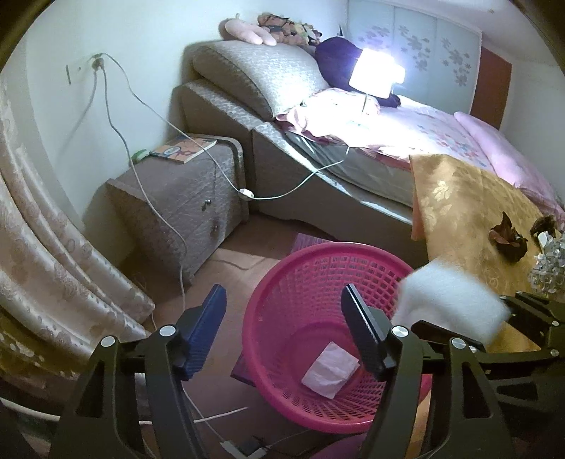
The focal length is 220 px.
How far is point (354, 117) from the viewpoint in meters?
0.900

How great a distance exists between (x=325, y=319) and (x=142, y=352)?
0.335 m

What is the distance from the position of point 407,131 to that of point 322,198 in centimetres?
57.4

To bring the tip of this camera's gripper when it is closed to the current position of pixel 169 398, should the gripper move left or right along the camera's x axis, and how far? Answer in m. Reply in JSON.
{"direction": "left", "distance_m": 0.032}

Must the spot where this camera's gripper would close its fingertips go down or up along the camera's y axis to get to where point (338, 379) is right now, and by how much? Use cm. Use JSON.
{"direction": "down", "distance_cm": 18.9}

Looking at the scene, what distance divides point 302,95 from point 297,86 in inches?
2.30

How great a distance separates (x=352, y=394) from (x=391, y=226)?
660mm

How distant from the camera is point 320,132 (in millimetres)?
788

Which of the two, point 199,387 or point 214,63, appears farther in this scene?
point 214,63

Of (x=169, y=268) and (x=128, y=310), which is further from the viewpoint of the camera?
(x=169, y=268)

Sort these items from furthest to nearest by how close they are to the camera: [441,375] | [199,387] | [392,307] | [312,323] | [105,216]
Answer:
[105,216] → [199,387] → [312,323] → [392,307] → [441,375]

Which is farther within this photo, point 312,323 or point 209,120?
point 209,120

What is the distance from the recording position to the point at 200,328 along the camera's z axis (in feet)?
0.264

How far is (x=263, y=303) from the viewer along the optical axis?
216 mm

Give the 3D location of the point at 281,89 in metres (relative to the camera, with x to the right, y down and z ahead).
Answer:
(-0.006, -0.651, 0.821)

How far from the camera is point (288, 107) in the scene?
0.858 m

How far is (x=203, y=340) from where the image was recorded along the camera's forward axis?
0.081 meters

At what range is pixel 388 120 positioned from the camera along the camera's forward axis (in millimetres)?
935

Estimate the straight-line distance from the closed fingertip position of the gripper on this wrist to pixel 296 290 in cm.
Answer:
14.1

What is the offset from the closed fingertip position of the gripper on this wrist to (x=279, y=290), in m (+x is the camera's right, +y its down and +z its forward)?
(-0.004, 0.027, 0.109)

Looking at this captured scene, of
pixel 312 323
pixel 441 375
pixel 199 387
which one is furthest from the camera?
pixel 199 387

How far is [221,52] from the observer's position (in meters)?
0.664

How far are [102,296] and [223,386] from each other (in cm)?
47.4

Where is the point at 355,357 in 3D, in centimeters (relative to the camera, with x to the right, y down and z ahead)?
(12.4, 20.7, 31.3)

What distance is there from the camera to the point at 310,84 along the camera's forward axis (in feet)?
3.347

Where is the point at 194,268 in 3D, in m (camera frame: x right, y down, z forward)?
(-0.354, 0.136, 0.824)

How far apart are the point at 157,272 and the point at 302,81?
1.210 meters
